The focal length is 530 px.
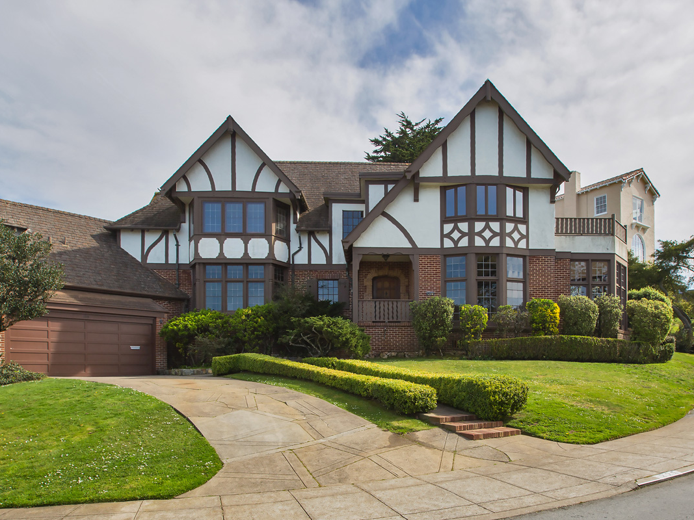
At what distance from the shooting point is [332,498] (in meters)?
6.91

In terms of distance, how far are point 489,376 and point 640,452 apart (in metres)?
3.08

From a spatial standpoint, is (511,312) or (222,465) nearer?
(222,465)

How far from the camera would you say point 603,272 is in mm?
22055

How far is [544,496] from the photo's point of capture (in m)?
6.71

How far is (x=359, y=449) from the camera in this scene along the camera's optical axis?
8.81 meters

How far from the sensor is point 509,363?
651 inches

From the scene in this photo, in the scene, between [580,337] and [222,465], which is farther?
[580,337]

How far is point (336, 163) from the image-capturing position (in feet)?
92.0

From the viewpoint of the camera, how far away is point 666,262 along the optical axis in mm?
35548

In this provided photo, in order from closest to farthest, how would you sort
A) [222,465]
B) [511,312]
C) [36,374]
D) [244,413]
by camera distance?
[222,465], [244,413], [36,374], [511,312]

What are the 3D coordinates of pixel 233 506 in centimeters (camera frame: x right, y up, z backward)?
(-142, -309, -669)

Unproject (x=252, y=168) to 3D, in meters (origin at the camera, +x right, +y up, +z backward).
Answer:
(-4.04, 3.89, -22.66)

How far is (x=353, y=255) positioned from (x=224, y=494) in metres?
14.2

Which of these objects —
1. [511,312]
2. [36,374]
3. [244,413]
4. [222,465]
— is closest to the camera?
[222,465]

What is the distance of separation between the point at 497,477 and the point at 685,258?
1369 inches

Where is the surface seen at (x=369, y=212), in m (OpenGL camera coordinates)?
(0.89, 1.87, -20.78)

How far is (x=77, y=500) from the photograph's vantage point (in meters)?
6.87

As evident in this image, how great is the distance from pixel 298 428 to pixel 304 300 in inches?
427

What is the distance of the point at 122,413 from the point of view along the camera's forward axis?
10.1m

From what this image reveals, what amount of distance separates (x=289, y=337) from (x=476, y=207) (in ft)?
28.6

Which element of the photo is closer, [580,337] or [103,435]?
[103,435]

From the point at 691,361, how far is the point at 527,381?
1146cm
